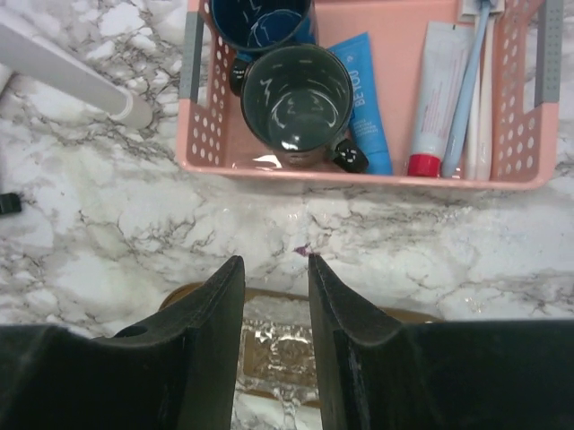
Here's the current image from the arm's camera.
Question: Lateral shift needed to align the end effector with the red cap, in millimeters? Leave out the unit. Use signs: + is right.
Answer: +127

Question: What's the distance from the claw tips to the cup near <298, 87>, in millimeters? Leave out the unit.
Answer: 227

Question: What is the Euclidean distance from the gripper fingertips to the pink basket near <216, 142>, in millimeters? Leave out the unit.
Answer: 240

